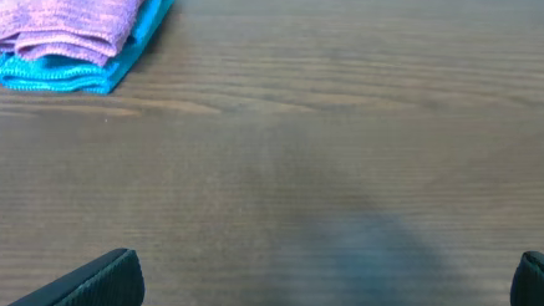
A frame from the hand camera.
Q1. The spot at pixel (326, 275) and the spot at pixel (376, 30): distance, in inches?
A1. 10.2 in.

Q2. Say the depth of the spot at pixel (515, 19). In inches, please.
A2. 15.6 in.

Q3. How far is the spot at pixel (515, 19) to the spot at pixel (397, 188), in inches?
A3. 10.8 in.

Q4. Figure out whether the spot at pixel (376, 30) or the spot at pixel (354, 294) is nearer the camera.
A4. The spot at pixel (354, 294).

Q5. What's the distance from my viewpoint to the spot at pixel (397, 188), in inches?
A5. 10.5 in.

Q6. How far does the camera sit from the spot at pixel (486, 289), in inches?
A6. 8.7 in.

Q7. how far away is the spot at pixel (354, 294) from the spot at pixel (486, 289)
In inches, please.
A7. 3.0 in.

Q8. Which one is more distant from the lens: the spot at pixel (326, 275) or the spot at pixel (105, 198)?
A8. The spot at pixel (105, 198).

